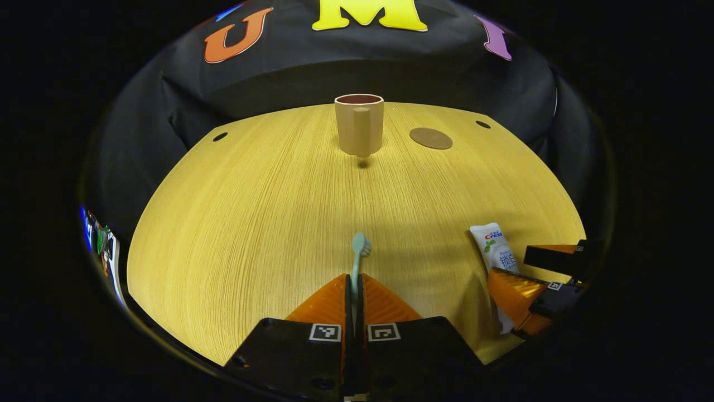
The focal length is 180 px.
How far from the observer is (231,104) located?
46.6cm

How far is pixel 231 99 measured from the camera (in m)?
0.447

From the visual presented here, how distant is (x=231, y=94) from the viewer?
16.97 inches

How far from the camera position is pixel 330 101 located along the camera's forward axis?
526 mm

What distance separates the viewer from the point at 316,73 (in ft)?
1.434

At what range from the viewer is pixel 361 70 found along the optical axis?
1.405 ft
